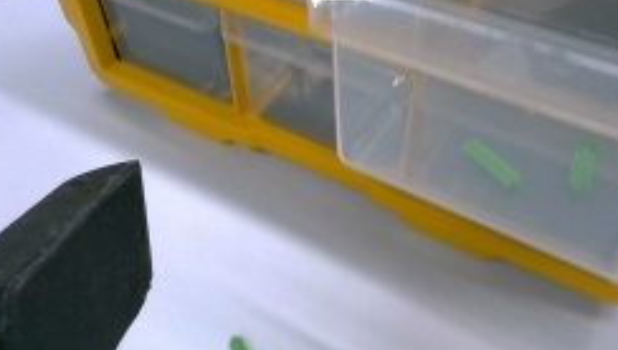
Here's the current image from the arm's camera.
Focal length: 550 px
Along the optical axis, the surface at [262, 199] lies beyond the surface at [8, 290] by 0.29 m.
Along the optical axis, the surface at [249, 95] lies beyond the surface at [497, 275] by 0.05 m.
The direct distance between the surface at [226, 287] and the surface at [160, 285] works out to 0.04 m.
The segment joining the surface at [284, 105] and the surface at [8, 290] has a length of 0.29 m.
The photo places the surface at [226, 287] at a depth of 0.31 m.
